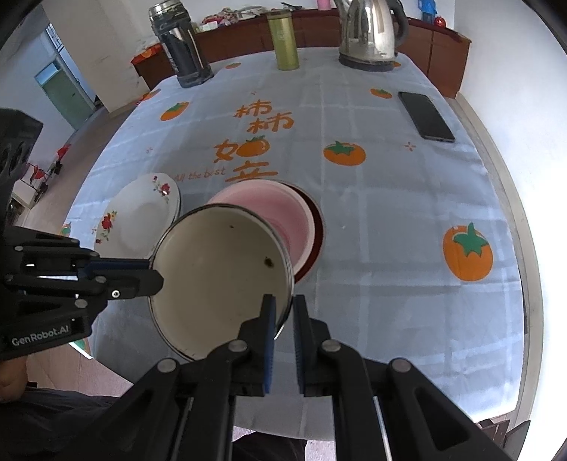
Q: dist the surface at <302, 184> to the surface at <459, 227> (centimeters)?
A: 22.7 cm
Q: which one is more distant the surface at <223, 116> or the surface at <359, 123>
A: the surface at <223, 116>
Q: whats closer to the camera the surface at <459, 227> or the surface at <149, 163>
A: the surface at <459, 227>
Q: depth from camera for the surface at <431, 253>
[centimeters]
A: 23.4 cm
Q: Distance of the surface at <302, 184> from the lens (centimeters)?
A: 30.9 cm
